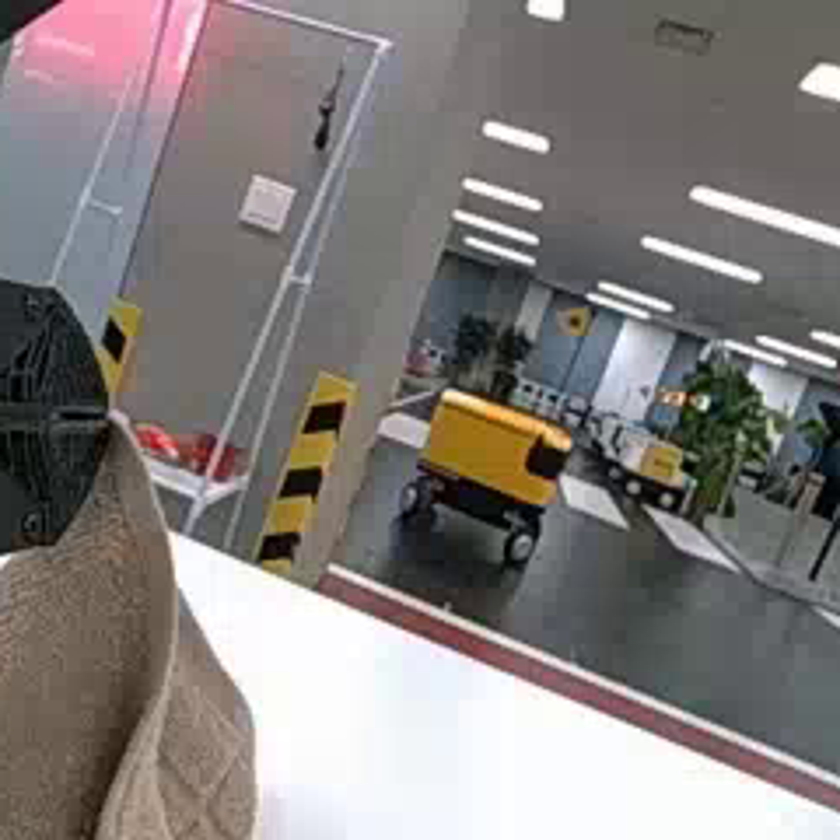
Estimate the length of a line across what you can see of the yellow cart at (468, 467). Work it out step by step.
Physical span ≈ 68.2 cm
Edges: (424, 449), (546, 501)
Span in the image = √((546 - 424)² + (501 - 449)²) = 133 px
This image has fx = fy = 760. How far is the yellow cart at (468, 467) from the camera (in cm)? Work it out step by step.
Distance = focal length · physical span / span in the image = 760 · 68.2 / 133 = 389.7 cm
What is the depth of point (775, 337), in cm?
748.5
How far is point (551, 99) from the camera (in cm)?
497.8
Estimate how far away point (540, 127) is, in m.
5.620
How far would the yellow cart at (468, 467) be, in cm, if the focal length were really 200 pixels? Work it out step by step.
Distance = focal length · physical span / span in the image = 200 · 68.2 / 133 = 102.6 cm
